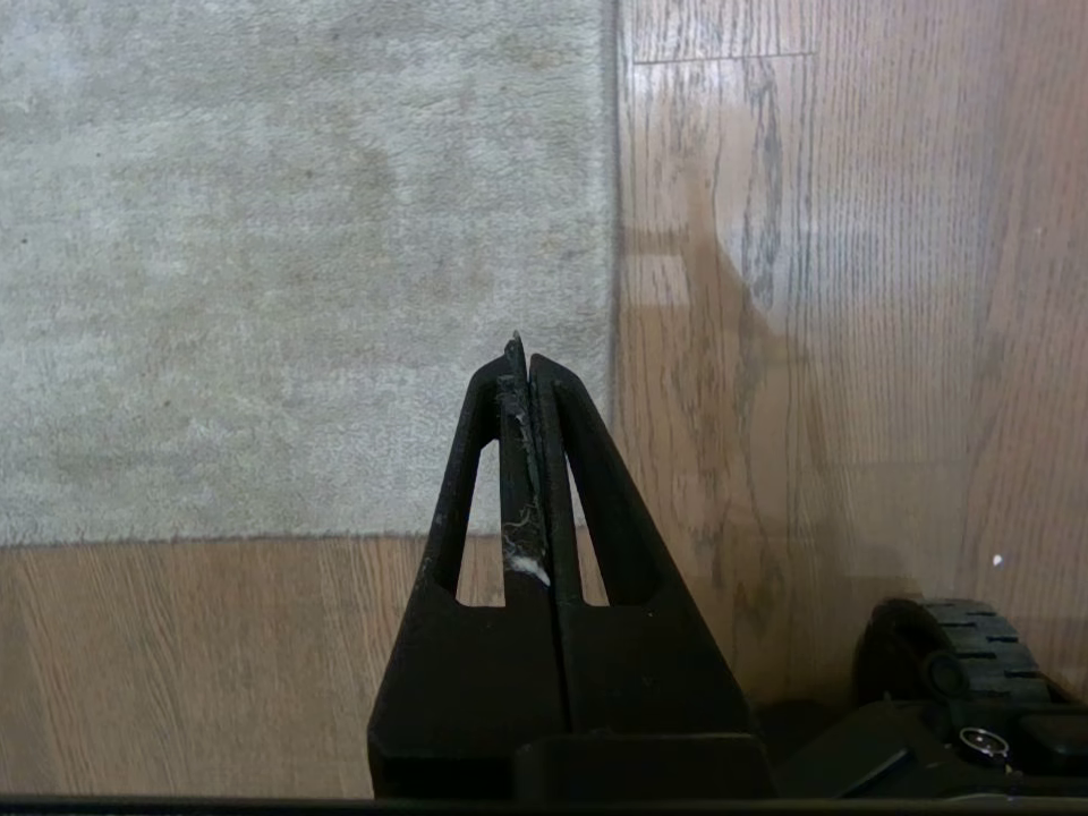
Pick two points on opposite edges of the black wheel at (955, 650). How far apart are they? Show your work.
True size ≈ 12.8 cm
Endpoints: (857, 651), (1028, 650)
Size in the image = √((1028 − 857)² + (651 − 650)²) = 171 px
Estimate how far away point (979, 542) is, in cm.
57.0
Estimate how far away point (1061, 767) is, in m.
0.366
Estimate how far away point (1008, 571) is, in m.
0.574
